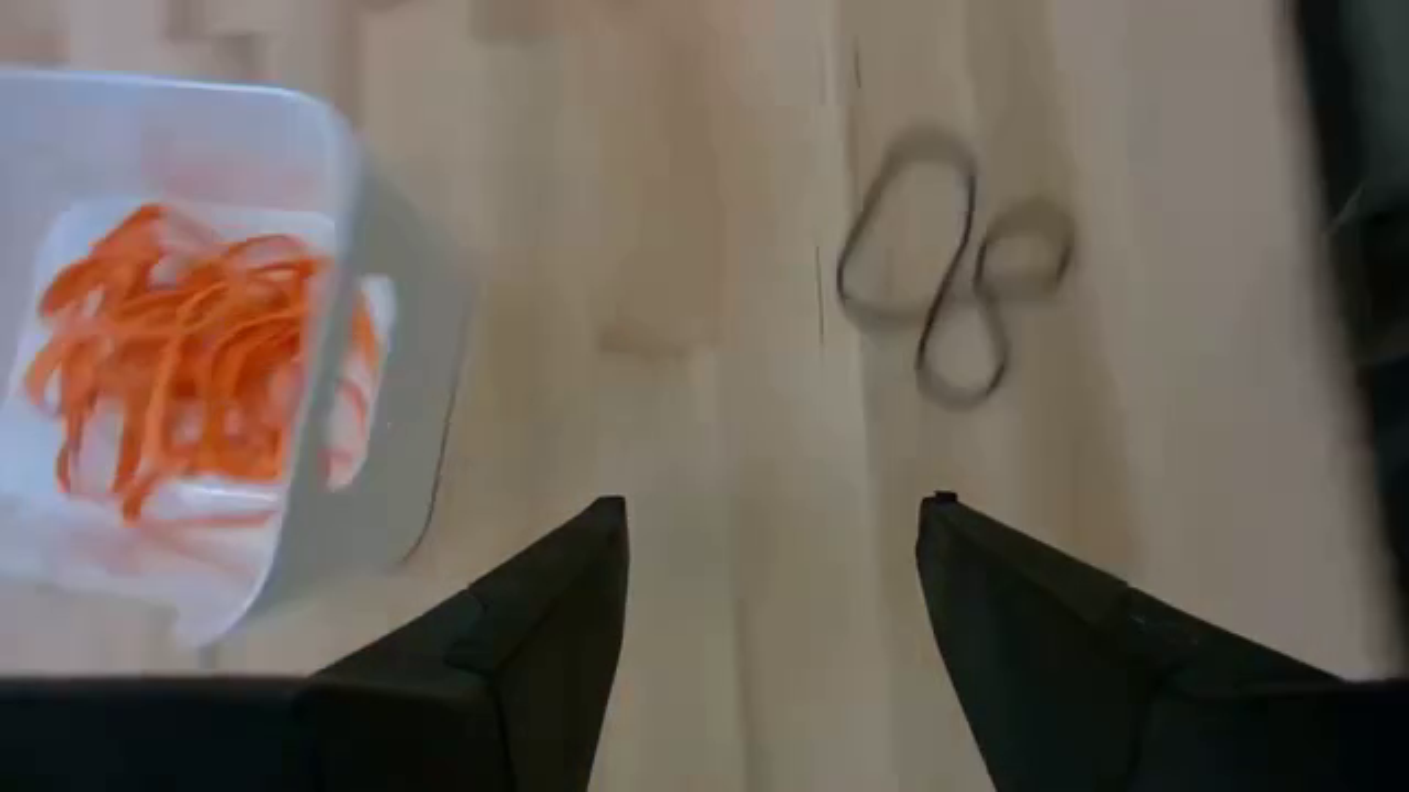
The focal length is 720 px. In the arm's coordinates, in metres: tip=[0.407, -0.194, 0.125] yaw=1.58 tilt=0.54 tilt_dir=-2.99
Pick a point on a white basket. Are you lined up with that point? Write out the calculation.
White basket: pixel (236, 152)
Going straight down, the gripper lands at: (776, 533)
Error right in the image ~ -0.161 m
Error up in the image ~ 0.113 m
Image right, in the arm's axes = (cos(yaw), sin(yaw)) = (cos(1.58), sin(1.58)) = (-0.009, 1.000)
Image up, in the arm's axes = (-sin(yaw), cos(yaw)) = (-1.000, -0.009)
Move = error right * image right + error up * image up = -0.161 * (-0.009, 1.000) + 0.113 * (-1.000, -0.009) = (-0.112, -0.162) m
New position = tip + move = (0.407, -0.194) + (-0.112, -0.162) = (0.295, -0.356) m
Length of the move = sqrt((-0.112)**2 + (-0.162)**2) = 0.197 m
Lined up (within 0.02 m)? 0.197 >= 0.02, so no
